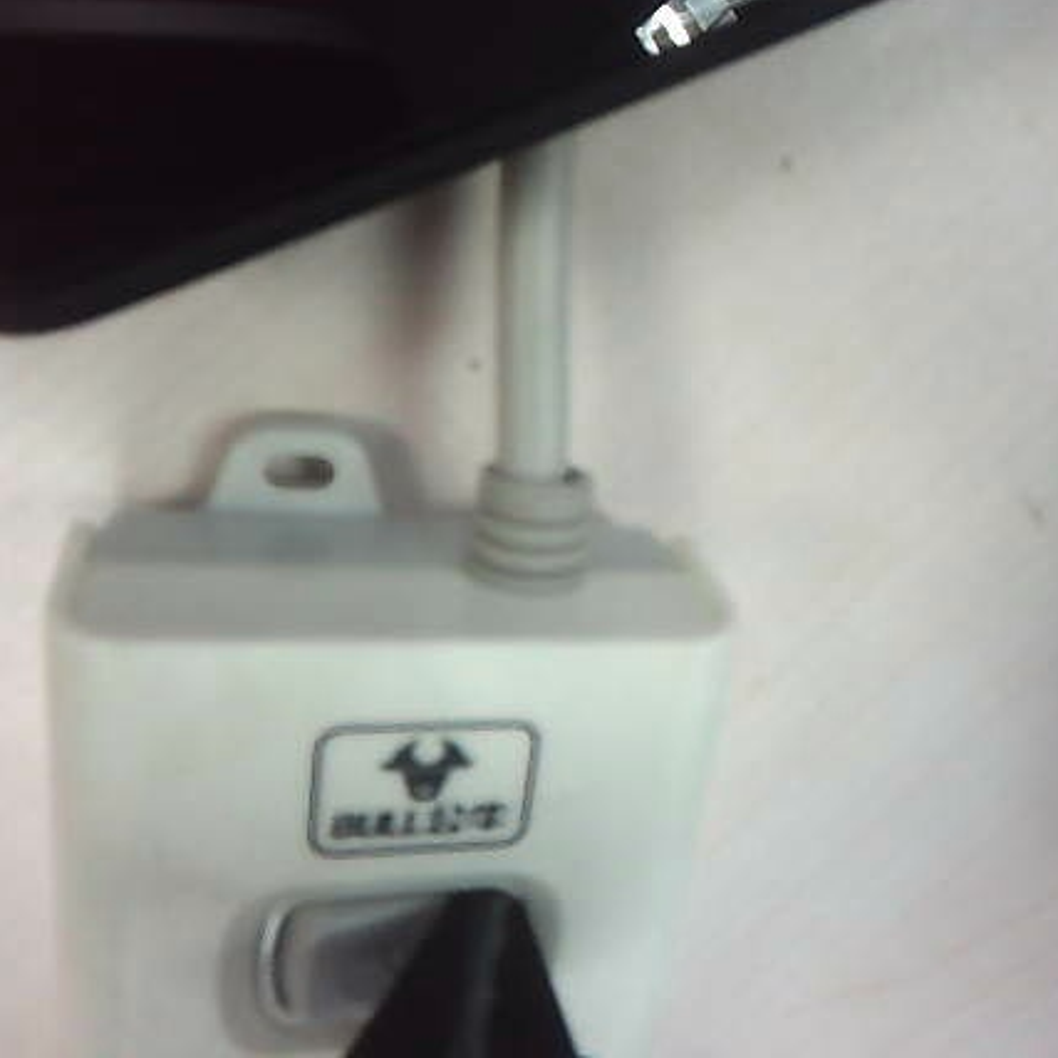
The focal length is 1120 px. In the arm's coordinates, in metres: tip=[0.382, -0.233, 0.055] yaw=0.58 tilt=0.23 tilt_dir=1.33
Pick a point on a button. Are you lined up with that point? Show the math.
Button: at (315, 960)
Going straight down, the gripper lands at: (480, 889)
Offset right in the picture ≈ -0.014 m
Offset up in the picture ≈ -0.004 m
Picture right, in the arm's axes = (cos(yaw), sin(yaw)) = (cos(0.58), sin(0.58)) = (0.836, 0.548)
Picture up, in the arm's axes = (-sin(yaw), cos(yaw)) = (-0.548, 0.836)
Move = offset right × picture right + offset up × picture up = -0.014 × (0.836, 0.548) + (-0.004) × (-0.548, 0.836) = (-0.010, -0.011) m
Goal = tip + move = (0.382, -0.233) + (-0.010, -0.011) = (0.372, -0.244) m
Length of the move = √((-0.010)² + (-0.011)²) = 0.015 m
Lined up (within 0.02 m)? 0.015 < 0.02, so yes
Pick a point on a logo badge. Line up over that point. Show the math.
Logo badge: at (424, 791)
Going straight down, the gripper lands at: (480, 889)
Offset right in the picture ≈ -0.005 m
Offset up in the picture ≈ 0.011 m
Picture right, in the arm's axes = (cos(yaw), sin(yaw)) = (cos(0.58), sin(0.58)) = (0.836, 0.548)
Picture up, in the arm's axes = (-sin(yaw), cos(yaw)) = (-0.548, 0.836)
Move = offset right × picture right + offset up × picture up = -0.005 × (0.836, 0.548) + 0.011 × (-0.548, 0.836) = (-0.010, 0.006) m
Goal = tip + move = (0.382, -0.233) + (-0.010, 0.006) = (0.372, -0.227) m
Length of the move = √((-0.010)² + 0.006²) = 0.012 m
Lined up before moving (within 0.02 m)? 0.012 < 0.02, so yes
